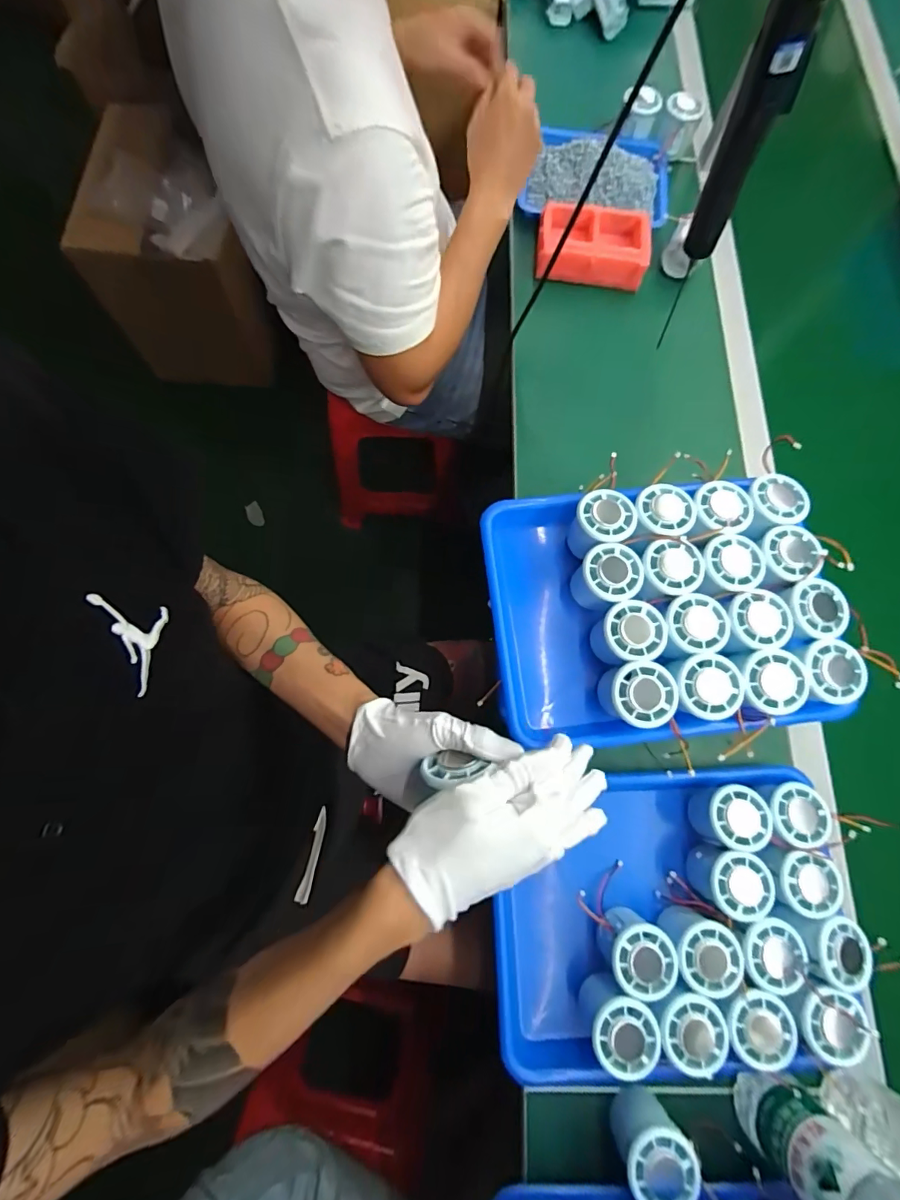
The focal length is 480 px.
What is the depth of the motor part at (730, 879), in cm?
45.6
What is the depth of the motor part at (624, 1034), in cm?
41.9
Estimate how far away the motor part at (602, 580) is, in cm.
47.5
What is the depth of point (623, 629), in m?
0.435
